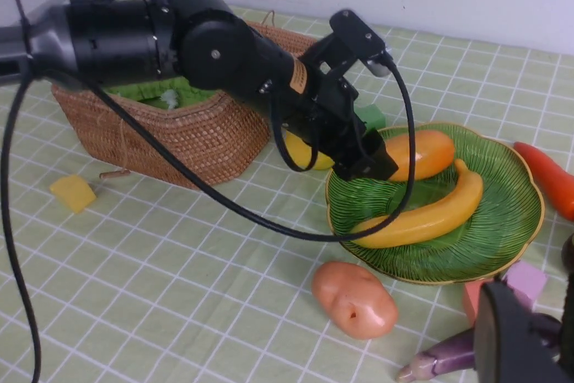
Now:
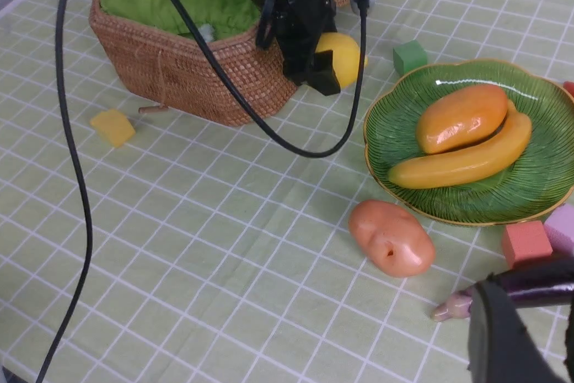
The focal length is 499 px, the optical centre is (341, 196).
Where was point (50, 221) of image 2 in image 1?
[3, 291]
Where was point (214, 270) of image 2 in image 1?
[173, 339]
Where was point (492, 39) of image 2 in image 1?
[445, 103]
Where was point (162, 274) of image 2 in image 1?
[120, 344]
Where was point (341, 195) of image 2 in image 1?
[304, 256]
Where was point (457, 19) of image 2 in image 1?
[413, 84]
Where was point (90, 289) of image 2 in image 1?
[43, 363]
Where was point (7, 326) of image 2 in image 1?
out of view
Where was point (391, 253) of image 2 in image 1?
[354, 315]
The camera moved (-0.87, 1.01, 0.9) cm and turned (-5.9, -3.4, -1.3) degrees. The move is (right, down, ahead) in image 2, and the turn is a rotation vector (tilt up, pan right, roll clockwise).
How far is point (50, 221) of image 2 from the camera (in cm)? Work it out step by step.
Same point in image 1: (3, 291)
Lens distortion: small
With the camera's turn undone = (3, 291) rotated by (5.9, 3.4, 1.3) degrees = (47, 229)
Parallax in y = 229 - 221 = 8 px, too small to triangulate
Estimated depth: about 61.9 cm
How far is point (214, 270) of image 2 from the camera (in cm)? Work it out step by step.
Same point in image 1: (173, 339)
Lens distortion: small
With the camera's turn undone = (173, 339) rotated by (5.9, 3.4, 1.3) degrees = (206, 279)
Parallax in y = 279 - 270 = 9 px, too small to triangulate
Estimated depth: about 54.9 cm
